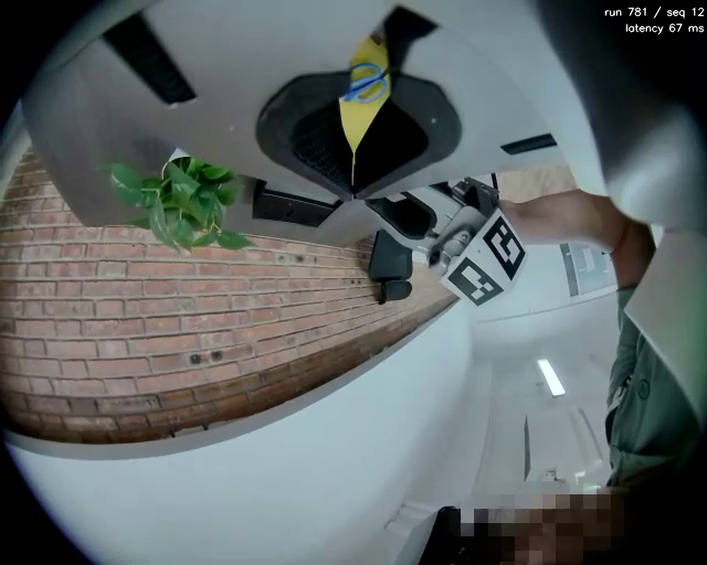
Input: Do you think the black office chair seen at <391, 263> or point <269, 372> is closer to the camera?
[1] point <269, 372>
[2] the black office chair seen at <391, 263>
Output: [1] point <269, 372>
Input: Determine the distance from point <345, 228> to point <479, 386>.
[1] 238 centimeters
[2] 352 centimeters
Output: [2] 352 centimeters
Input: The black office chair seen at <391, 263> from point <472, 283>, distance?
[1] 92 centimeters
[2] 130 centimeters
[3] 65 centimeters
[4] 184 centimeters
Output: [1] 92 centimeters
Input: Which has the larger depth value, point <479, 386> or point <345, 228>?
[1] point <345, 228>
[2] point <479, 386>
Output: [2] point <479, 386>
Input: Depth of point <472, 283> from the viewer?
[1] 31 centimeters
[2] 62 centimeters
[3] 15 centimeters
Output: [3] 15 centimeters
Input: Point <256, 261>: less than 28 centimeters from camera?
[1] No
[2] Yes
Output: [1] No
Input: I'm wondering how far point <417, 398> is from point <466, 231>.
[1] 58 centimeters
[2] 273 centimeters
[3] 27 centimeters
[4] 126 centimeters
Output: [4] 126 centimeters
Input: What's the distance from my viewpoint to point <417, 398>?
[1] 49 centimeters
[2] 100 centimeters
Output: [2] 100 centimeters
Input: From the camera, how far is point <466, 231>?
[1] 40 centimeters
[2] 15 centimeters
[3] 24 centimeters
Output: [2] 15 centimeters
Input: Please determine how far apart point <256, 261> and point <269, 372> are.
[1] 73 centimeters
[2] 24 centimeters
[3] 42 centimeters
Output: [3] 42 centimeters
